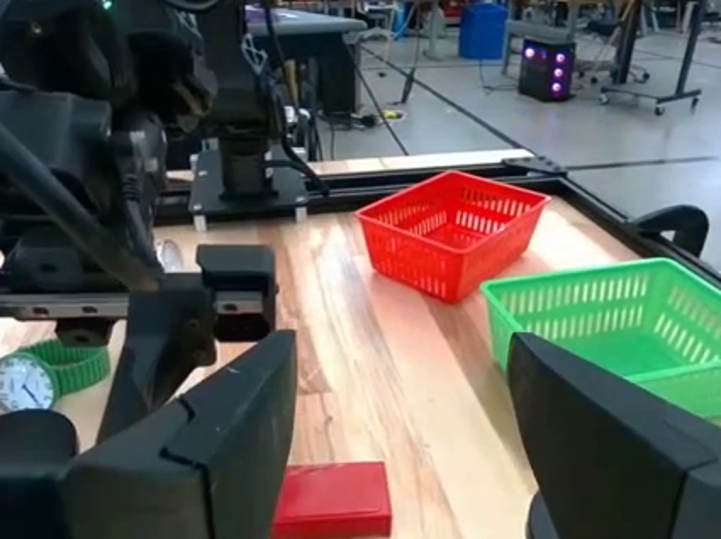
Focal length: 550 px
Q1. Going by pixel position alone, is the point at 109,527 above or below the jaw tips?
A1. below

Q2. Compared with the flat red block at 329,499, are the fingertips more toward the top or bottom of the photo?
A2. top

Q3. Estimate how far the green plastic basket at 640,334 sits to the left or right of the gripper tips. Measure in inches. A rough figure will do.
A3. 8 in right

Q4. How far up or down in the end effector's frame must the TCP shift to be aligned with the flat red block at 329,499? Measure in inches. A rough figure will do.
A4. 6 in down

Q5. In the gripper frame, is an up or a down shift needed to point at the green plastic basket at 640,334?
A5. down

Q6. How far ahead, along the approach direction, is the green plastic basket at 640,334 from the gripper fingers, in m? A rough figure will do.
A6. approximately 0.27 m

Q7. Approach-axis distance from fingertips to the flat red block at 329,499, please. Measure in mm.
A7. approximately 118 mm

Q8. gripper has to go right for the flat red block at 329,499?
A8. no

